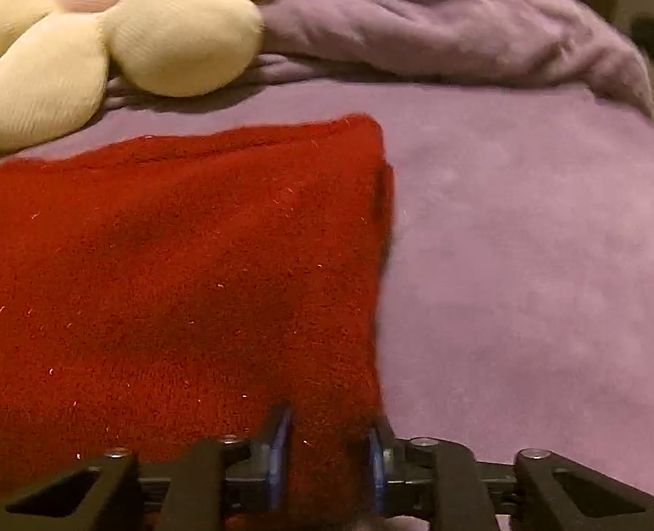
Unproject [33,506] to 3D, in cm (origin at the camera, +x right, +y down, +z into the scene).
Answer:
(-4.8, 3.9, 6.7)

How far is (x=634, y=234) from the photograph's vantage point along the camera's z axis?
27.3 centimetres

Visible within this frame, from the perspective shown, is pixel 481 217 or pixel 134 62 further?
pixel 134 62

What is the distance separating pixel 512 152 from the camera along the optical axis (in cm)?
36.2

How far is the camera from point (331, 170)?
214mm

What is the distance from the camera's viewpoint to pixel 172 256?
189mm

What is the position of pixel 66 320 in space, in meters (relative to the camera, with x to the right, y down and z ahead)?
(-0.086, 0.017, 0.152)

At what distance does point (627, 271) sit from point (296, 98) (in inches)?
13.73

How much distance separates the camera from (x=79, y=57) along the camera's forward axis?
1.517 ft

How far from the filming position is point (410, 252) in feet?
0.867

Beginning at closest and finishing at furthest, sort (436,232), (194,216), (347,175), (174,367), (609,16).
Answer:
(174,367) → (194,216) → (347,175) → (436,232) → (609,16)

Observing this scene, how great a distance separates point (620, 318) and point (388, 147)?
0.216 meters

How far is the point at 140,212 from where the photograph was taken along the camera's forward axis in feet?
0.625

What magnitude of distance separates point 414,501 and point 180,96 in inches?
18.77

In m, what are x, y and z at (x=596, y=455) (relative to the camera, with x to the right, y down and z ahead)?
(0.098, 0.067, 0.157)

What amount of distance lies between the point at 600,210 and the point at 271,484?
0.291 m

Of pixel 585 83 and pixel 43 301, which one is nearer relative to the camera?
pixel 43 301

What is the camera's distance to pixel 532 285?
0.238m

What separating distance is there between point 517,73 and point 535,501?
1.711 feet

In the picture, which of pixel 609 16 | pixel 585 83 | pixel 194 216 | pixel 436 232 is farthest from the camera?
pixel 609 16

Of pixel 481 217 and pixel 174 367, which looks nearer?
pixel 174 367

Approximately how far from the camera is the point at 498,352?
0.204m

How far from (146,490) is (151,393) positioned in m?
0.060
